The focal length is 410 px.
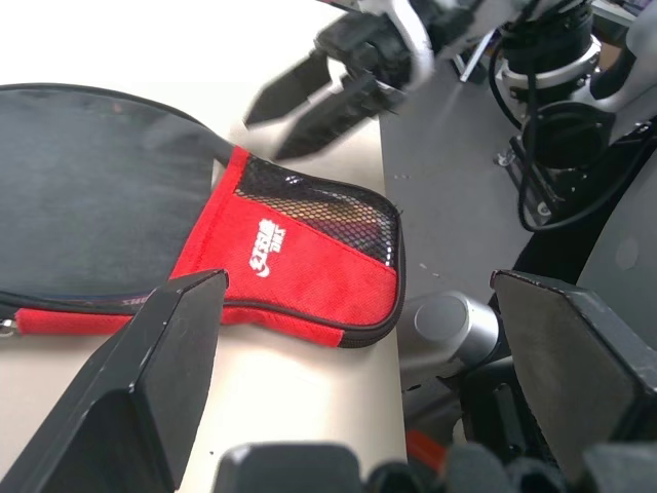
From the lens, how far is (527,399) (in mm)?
87

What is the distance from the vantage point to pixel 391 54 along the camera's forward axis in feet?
0.791

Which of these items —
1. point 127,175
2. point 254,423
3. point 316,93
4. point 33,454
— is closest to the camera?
point 33,454

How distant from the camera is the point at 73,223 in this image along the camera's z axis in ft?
0.681

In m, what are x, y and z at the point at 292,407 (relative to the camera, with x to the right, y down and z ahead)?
(-0.017, 0.076, 0.194)

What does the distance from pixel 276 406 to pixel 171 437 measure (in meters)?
0.132

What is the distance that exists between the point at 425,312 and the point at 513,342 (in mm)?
349

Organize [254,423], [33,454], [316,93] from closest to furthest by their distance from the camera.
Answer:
[33,454] → [254,423] → [316,93]

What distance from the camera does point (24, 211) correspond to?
0.666 ft

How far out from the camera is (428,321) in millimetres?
427

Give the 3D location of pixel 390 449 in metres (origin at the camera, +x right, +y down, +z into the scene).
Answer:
(0.030, 0.097, 0.194)

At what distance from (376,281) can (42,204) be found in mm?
182

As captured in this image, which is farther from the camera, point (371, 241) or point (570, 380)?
point (371, 241)

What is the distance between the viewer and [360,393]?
21.0 centimetres

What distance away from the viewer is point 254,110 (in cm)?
29.5

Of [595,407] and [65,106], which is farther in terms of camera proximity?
[65,106]

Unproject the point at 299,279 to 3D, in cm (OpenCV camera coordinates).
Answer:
(-1.5, 1.7, 21.5)

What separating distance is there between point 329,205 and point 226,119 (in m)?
0.135

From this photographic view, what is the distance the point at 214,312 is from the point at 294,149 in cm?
18.9

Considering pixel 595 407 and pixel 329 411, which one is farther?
pixel 329 411

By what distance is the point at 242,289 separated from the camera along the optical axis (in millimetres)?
201

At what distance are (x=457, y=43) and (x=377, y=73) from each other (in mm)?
62

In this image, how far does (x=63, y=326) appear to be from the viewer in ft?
0.567
